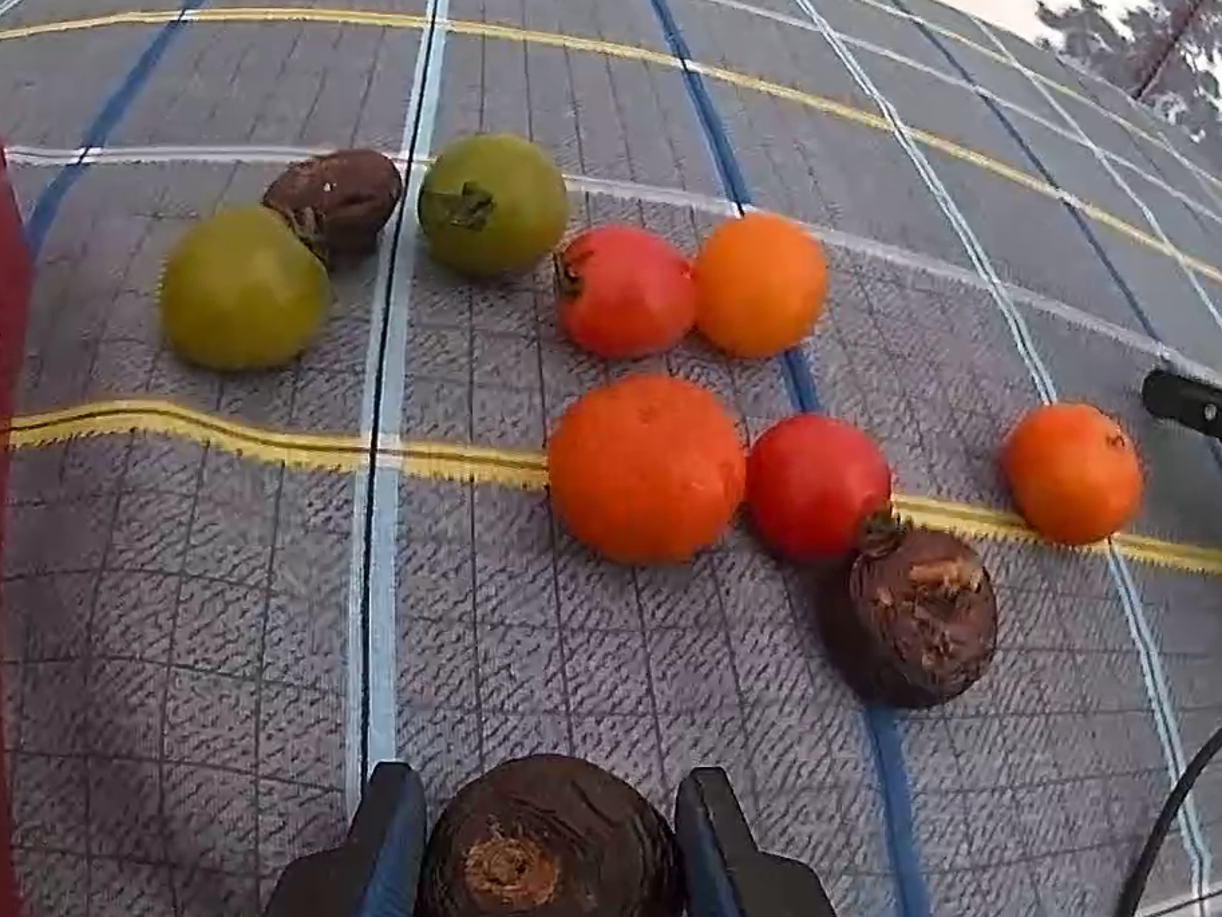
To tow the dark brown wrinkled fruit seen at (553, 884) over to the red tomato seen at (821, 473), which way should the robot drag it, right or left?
right
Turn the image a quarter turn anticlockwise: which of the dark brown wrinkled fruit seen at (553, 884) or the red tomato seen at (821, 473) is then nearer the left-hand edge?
the red tomato
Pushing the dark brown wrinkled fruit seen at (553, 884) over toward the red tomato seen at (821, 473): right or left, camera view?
right
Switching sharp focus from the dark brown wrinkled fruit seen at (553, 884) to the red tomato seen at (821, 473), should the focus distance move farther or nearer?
farther
